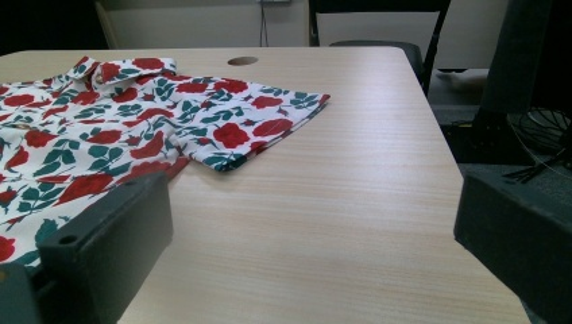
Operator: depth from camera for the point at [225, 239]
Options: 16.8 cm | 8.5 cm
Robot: 16.8 cm
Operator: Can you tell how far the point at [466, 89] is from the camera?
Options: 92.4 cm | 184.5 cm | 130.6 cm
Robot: 184.5 cm
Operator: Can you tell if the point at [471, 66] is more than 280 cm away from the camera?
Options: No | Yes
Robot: No
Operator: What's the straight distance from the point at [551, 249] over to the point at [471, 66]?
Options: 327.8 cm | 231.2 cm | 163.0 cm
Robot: 163.0 cm
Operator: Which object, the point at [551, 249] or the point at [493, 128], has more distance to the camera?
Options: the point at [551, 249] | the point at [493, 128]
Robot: the point at [493, 128]
